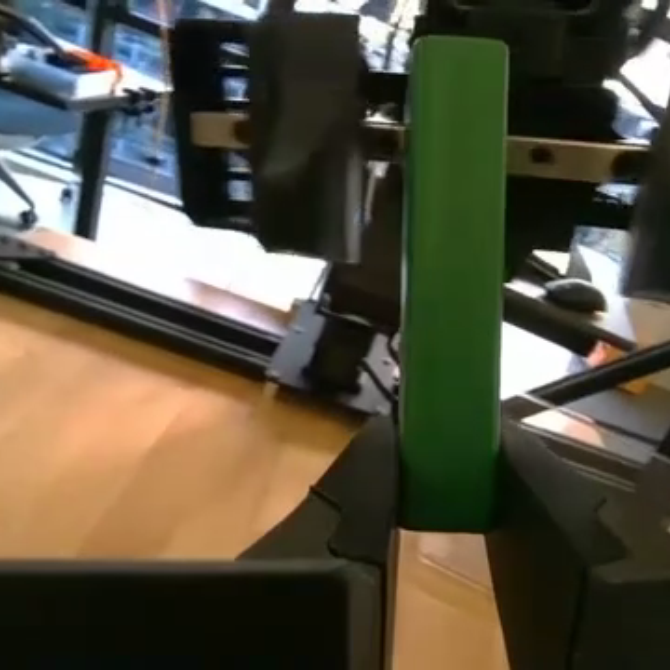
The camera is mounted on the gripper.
Before I go further, how long is the green block? Tell me briefly.

About 7.6 cm.

Teleop here, how wide is the green block so I can set the jaws? Answer in a sentence.

I'd put it at 1.5 cm.

